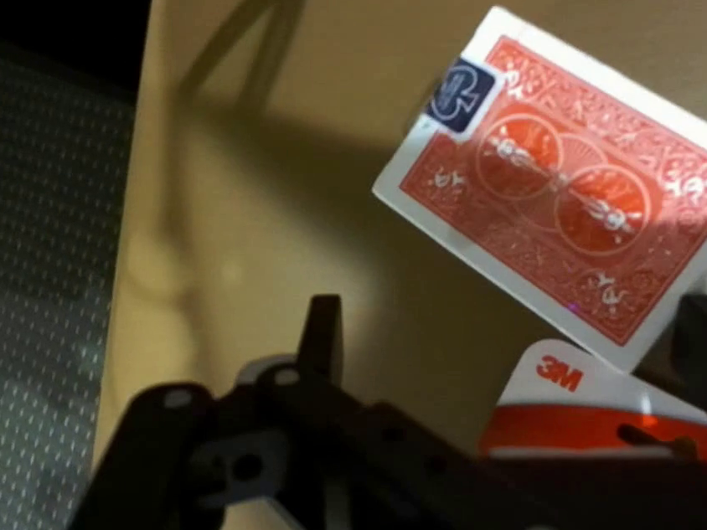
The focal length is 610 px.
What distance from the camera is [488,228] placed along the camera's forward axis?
0.18 meters

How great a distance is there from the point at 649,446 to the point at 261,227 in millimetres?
169

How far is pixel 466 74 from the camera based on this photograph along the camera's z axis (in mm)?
183

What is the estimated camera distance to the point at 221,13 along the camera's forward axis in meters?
0.29

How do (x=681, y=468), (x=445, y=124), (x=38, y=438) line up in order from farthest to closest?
(x=38, y=438), (x=445, y=124), (x=681, y=468)

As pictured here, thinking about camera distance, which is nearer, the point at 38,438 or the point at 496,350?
the point at 496,350

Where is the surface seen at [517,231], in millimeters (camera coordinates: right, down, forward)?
(47, -10, 174)

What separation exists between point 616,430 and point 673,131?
0.09 meters

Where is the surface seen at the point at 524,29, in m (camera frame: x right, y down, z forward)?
(0.050, -0.069, 0.177)

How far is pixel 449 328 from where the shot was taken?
0.692ft

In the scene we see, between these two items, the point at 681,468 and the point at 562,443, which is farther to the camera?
the point at 562,443

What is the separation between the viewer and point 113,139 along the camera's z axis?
0.96 metres

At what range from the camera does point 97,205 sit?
971 millimetres

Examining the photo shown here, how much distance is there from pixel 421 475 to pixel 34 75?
1.17m

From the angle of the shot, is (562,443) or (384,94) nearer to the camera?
(562,443)

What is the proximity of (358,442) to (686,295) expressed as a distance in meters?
0.11

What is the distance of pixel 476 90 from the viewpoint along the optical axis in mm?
182

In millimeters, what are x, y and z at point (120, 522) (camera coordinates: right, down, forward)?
(-30, 34, 83)

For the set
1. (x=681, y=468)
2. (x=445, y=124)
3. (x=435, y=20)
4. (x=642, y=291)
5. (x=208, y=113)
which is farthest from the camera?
(x=208, y=113)

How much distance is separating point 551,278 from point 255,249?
0.14 m

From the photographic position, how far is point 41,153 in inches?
40.90

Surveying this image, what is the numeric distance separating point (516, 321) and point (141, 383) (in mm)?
178

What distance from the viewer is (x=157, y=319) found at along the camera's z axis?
0.29 metres
